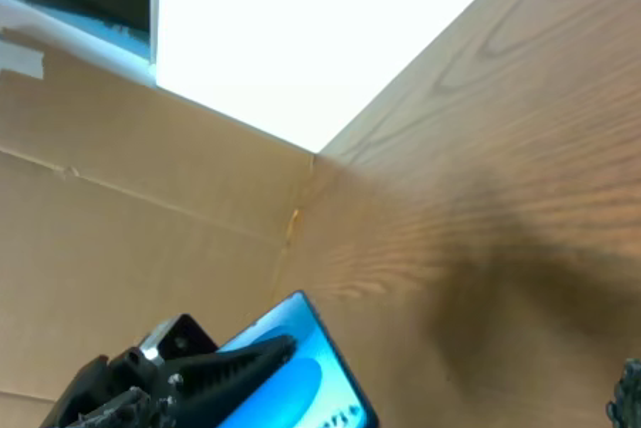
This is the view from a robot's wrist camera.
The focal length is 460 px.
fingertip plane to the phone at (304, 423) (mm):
62
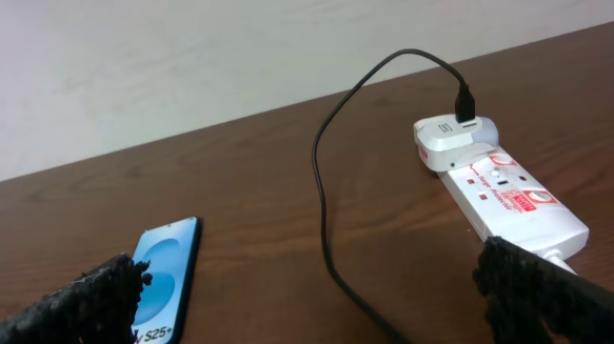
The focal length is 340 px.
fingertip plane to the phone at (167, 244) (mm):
229
